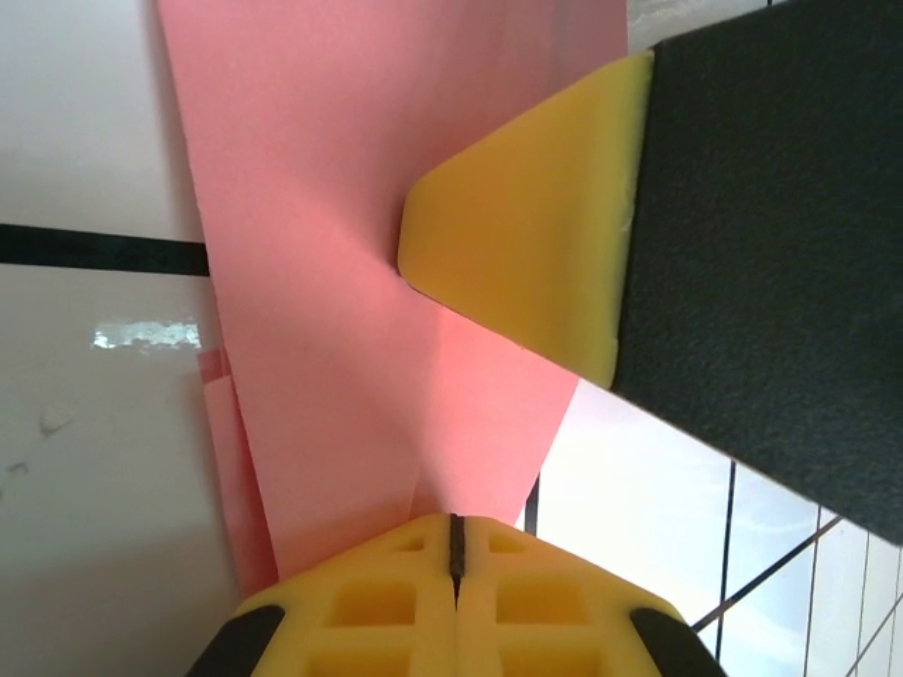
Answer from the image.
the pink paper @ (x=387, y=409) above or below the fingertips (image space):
Above.
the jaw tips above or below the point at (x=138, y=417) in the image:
Below.
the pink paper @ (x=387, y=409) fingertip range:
27 mm.
